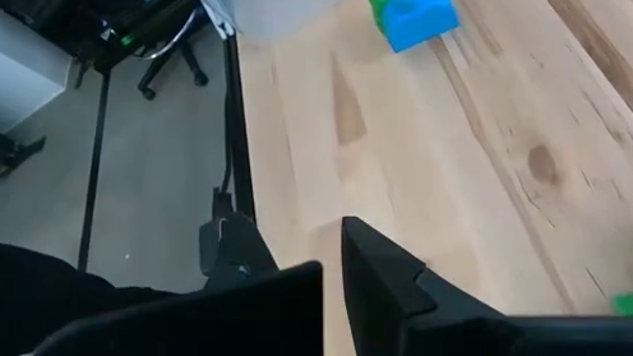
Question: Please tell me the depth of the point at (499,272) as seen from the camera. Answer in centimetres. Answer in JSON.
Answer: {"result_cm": 28.9}

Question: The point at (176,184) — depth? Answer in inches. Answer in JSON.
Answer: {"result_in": 67.7}

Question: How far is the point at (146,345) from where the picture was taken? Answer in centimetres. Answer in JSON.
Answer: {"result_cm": 4.6}

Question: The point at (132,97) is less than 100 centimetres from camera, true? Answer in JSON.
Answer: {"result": false}

